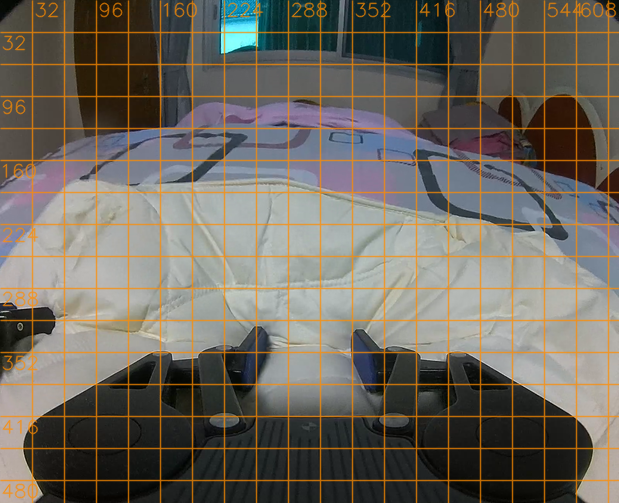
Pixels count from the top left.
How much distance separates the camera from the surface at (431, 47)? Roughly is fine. 1.3 m.
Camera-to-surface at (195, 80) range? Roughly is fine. Estimated at 1.5 m.
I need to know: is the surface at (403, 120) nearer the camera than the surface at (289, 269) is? No.
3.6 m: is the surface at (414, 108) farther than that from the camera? No.
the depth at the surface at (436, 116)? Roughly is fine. About 1.4 m from the camera.
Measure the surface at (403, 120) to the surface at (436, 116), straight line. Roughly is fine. Looks like 0.3 m.
